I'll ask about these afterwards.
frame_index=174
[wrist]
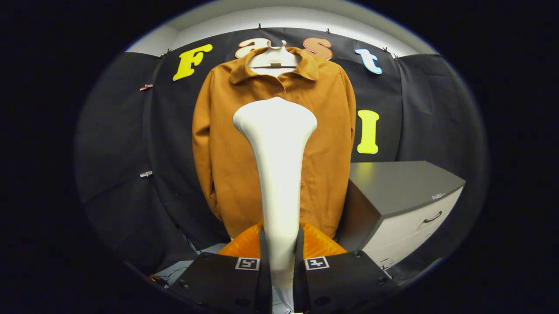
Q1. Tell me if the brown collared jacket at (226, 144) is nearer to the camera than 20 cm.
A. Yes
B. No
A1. B.

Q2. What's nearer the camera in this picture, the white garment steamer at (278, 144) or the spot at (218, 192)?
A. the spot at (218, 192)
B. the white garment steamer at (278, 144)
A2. B.

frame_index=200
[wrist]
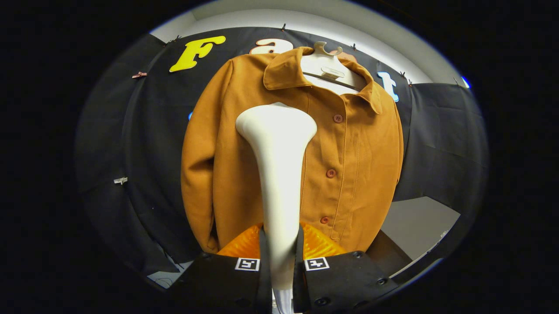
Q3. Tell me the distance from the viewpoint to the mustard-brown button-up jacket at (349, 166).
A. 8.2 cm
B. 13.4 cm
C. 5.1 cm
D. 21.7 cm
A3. D.

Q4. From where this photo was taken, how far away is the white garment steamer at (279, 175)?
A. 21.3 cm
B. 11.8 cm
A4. B.

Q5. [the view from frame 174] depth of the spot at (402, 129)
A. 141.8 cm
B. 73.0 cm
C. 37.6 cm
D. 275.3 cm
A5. B.

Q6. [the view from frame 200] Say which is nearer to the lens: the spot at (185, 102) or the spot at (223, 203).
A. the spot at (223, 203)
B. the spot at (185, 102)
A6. A.

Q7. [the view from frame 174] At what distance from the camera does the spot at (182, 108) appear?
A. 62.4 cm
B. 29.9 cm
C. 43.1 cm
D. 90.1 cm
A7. A.

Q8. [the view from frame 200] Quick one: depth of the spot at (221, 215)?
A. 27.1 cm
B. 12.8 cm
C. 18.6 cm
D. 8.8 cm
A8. C.

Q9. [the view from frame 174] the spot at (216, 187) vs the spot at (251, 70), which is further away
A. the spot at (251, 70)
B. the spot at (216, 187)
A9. B.

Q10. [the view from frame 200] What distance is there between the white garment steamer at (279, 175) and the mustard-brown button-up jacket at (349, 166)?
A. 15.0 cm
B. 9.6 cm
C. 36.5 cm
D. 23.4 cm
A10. A.

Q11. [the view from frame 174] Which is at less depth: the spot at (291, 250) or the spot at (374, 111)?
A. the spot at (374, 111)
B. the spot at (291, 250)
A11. B.

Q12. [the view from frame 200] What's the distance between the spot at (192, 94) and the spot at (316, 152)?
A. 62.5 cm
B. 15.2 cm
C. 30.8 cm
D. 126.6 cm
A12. A.

